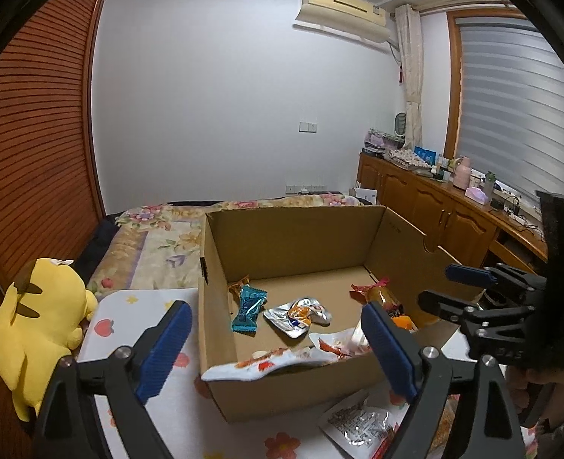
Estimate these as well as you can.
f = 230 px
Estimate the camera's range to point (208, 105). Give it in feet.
5.3 feet
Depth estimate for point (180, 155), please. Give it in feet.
5.8 feet
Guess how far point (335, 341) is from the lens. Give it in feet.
0.8 feet
